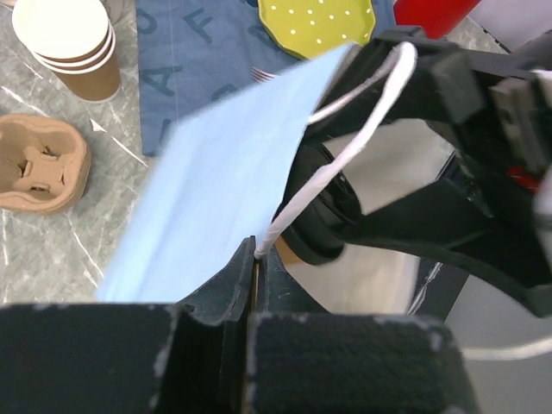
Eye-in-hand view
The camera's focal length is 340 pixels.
Q: distance from camera to pixel (x=293, y=396)? (Unit: mm)
A: 29
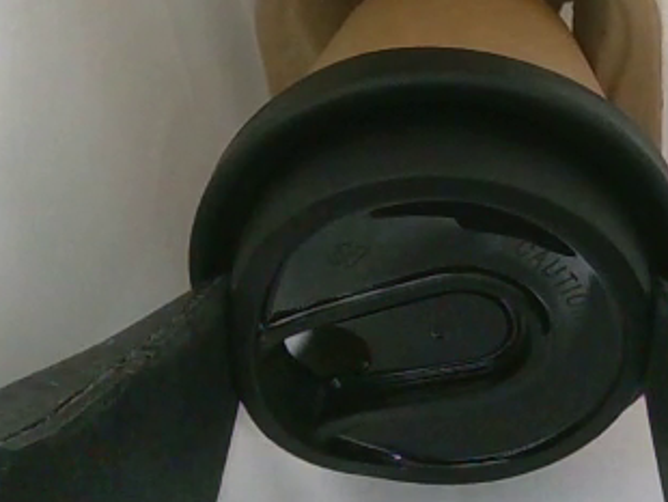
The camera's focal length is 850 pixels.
Q: distance from camera to pixel (x=623, y=274)? (Unit: mm)
A: 124
